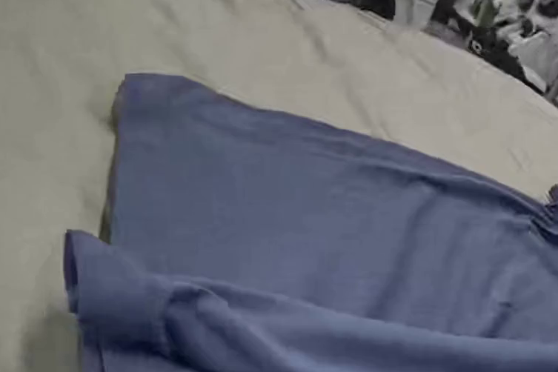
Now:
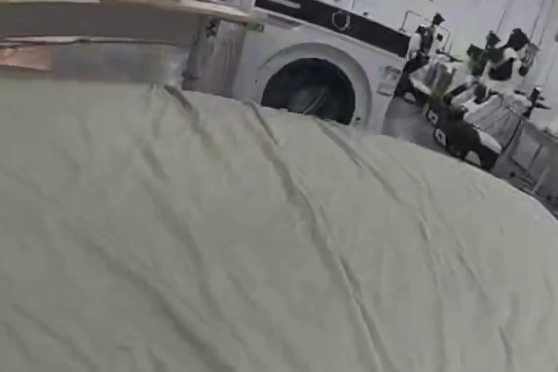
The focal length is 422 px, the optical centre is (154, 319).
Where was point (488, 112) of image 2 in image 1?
[534, 48]
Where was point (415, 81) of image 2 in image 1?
[459, 9]
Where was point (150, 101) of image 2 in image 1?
out of view
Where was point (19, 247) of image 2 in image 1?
[13, 80]
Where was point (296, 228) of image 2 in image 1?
[331, 86]
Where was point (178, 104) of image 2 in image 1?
out of view
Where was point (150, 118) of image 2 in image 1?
out of view
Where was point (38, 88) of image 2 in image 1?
out of view
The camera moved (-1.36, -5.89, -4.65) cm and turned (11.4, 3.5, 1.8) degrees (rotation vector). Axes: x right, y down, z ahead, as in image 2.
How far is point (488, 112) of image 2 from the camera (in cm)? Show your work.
Match in image 1: (534, 48)
Lens distortion: too large to triangulate
Depth by eye ≈ 308.0 cm
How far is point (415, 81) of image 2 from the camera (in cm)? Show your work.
Match in image 1: (459, 9)
Lens distortion: too large to triangulate
Depth by eye ≈ 497.1 cm
